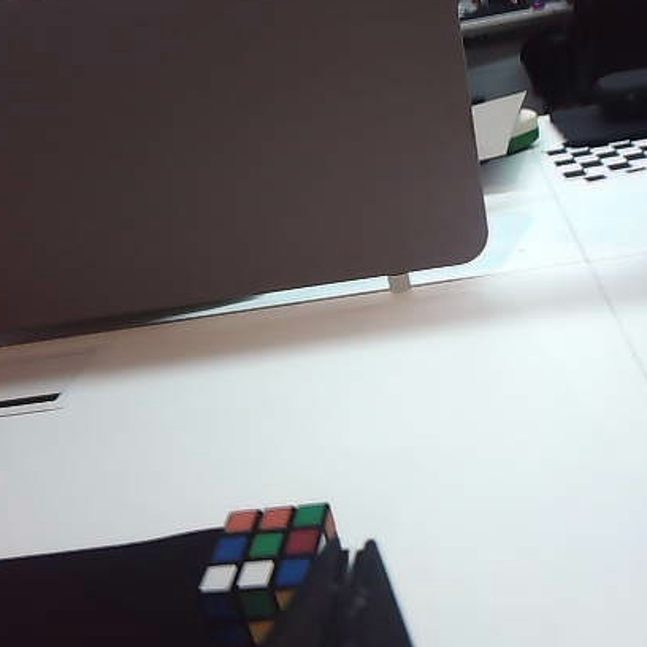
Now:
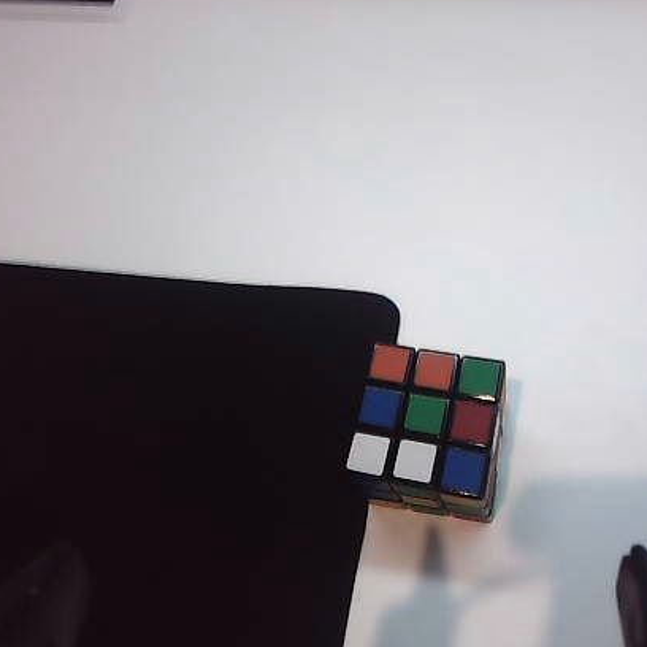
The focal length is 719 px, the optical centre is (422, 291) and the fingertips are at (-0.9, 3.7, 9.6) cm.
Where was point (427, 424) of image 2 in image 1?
[266, 550]
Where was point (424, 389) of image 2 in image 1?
[266, 530]
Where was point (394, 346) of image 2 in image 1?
[245, 512]
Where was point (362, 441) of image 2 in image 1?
[213, 571]
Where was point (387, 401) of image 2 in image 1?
[236, 544]
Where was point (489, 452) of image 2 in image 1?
[314, 557]
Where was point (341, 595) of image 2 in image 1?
out of view
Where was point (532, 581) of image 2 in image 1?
out of view
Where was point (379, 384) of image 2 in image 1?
[231, 535]
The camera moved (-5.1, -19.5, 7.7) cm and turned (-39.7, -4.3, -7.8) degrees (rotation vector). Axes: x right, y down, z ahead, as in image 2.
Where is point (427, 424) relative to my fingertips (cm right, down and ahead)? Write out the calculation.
Match in image 1: (266, 550)
Lens distortion: small
Without the rotation = (266, 550) rotated by (39.7, 4.3, 7.8) degrees = (324, 12)
Parallax in y = 12 - 424 = -412 px
Pixels from centre = 12 - 291 = -279 px
Depth = (focal length * move down - pixels from centre * move ahead) / parallax = (719 * (-19.5) - (-279) * 7.7) / (-412) = (-14020.5 - (-2148.3)) / (-412) = -11872.2 / (-412) = 28.8 cm
Right of the camera = (x - centre x) * depth / focal length = (427 - 422) * 28.8 / 719 = 0.2 cm
Down from the camera = (y - centre y) * depth / focal length = (424 - 291) * 28.8 / 719 = 5.3 cm
From the fingertips = (right, down, depth) - fingertips = (0.2, 5.3, 28.8) - (-0.9, 3.7, 9.6) = (1.1, 1.6, 19.2) cm
Between the fingers? no
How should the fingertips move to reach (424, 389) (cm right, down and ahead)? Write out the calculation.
Match in image 1: (266, 530)
Lens distortion: small
Without the rotation = (266, 530) rotated by (39.7, 4.3, 7.8) degrees = (325, -9)
Parallax in y = -9 - 389 = -398 px
Pixels from centre = -9 - 291 = -300 px
Depth = (focal length * move down - pixels from centre * move ahead) / parallax = (719 * (-19.5) - (-300) * 7.7) / (-398) = (-14020.5 - (-2310)) / (-398) = -11710.5 / (-398) = 29.4 cm
Right of the camera = (x - centre x) * depth / focal length = (424 - 422) * 29.4 / 719 = 0.1 cm
Down from the camera = (y - centre y) * depth / focal length = (389 - 291) * 29.4 / 719 = 4.0 cm
From the fingertips = (right, down, depth) - fingertips = (0.1, 4.0, 29.4) - (-0.9, 3.7, 9.6) = (1.0, 0.3, 19.8) cm
Between the fingers? no
